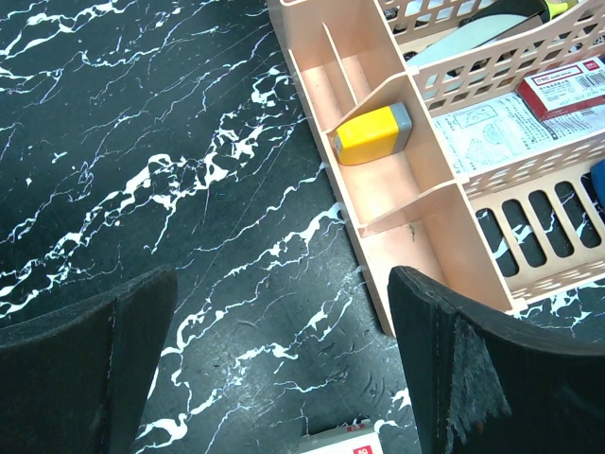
Q: I need the distance between the fingertips and the peach rack at pixel x=416, y=203. (in meters)
A: 0.132 m
